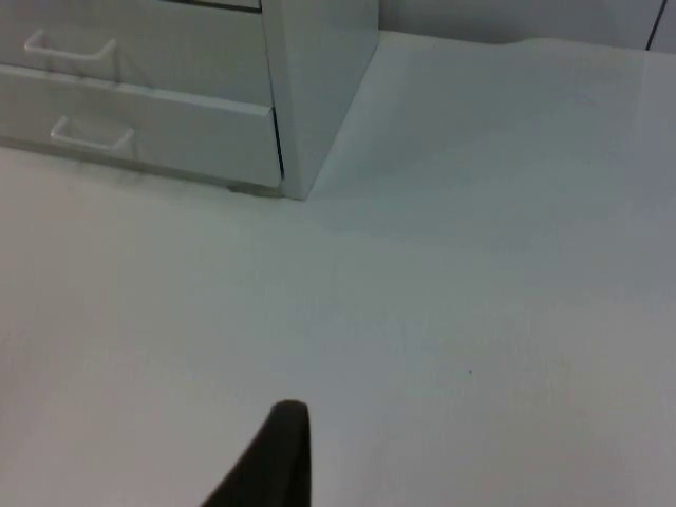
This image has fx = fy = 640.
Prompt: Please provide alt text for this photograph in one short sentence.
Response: A pale cabinet with drawers stands on a largely empty white surface, with a dark object at the bottom edge.

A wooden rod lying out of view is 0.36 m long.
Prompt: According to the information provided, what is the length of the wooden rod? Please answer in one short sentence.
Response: The wooden rod is 0.36 m long.

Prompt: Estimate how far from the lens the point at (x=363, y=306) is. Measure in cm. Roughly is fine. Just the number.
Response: 48

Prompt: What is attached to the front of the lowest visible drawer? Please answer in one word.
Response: Handle

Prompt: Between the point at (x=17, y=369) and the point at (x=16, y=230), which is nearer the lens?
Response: point at (x=17, y=369)

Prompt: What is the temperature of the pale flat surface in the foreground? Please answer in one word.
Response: Unknown

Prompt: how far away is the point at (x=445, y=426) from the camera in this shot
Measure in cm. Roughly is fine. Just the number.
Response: 42

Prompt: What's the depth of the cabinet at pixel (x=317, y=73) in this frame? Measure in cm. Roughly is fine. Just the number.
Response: 52

